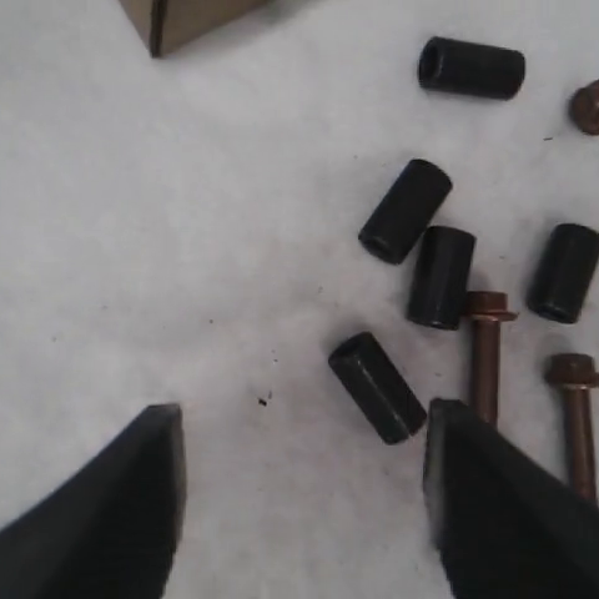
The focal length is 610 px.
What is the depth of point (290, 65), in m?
0.20
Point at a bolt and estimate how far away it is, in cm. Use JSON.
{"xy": [570, 373], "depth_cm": 21.6}
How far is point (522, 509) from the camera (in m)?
0.08
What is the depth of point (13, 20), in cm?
18.5
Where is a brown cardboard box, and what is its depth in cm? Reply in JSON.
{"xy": [166, 24], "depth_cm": 17.8}
